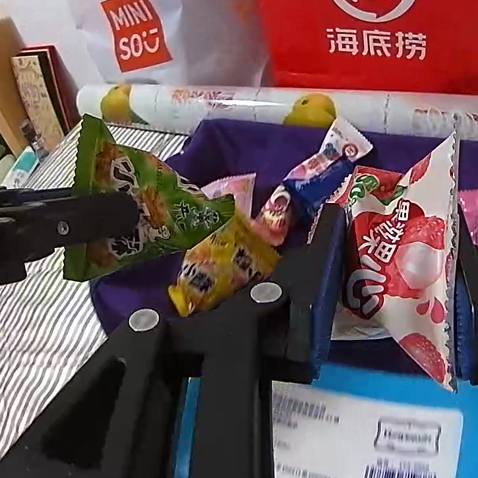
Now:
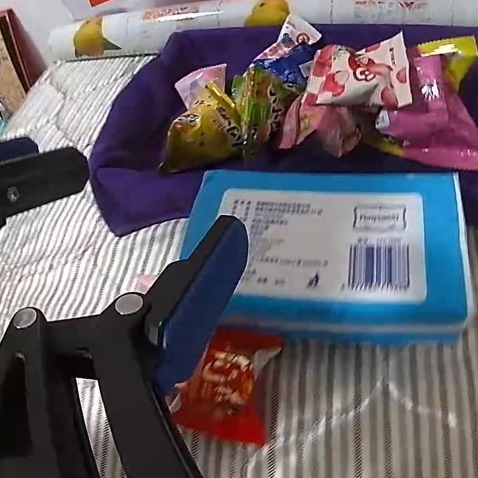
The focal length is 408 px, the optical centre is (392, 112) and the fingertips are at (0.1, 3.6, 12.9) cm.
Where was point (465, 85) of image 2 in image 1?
out of view
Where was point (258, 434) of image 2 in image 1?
out of view
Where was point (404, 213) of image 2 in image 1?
[438, 434]
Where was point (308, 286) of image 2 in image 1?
out of view
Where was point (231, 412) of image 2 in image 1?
out of view
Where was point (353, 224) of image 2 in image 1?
[375, 440]
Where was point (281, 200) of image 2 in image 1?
[292, 396]
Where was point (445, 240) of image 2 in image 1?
out of view
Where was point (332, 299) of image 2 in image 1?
out of view
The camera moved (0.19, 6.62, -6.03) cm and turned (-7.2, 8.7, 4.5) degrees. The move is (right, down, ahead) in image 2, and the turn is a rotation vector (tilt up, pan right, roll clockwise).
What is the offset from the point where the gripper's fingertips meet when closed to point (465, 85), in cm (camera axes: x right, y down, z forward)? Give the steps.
Match in image 1: out of view, so can't triangulate
Depth ~ 34.6 cm
Right of the camera = (x - centre x) * depth / focal length = (465 - 392) * 34.6 / 408 = 6.2 cm
Down from the camera = (y - centre y) * depth / focal length = (85 - 112) * 34.6 / 408 = -2.3 cm
From the fingertips = (right, down, depth) - fingertips = (6.2, -2.3, 34.6) - (0.1, 3.6, 12.9) = (6.1, -5.9, 21.7) cm
If I closed now, would that point be between the fingertips? no
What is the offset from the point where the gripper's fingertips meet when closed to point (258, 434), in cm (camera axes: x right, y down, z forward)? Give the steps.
Match in image 1: out of view, so can't triangulate
Depth ~ 15.9 cm
Right of the camera ~ -7.2 cm
Down from the camera ~ 17.3 cm
From the fingertips = (right, down, depth) - fingertips = (-7.2, 17.3, 15.9) - (0.1, 3.6, 12.9) = (-7.3, 13.7, 3.0) cm
If I closed now, would that point be between the fingertips? no
